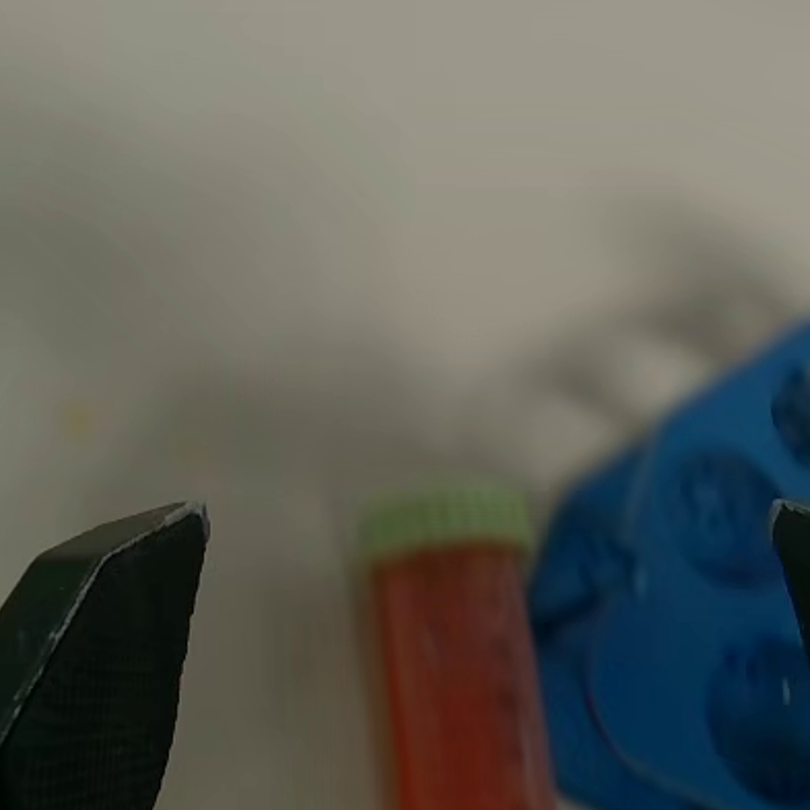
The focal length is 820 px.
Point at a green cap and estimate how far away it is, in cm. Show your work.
Pixel: (479, 510)
Edges: (361, 527), (527, 513)
Span in the image = sqrt((527 - 361)^2 + (527 - 513)^2) = 167 px
Actual span ≈ 3.2 cm
Distance = focal length * actual span / span in the image = 820 * 3.2 / 167 = 15.7 cm
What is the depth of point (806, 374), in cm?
17.8
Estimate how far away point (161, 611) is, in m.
0.086
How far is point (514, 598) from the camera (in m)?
0.146
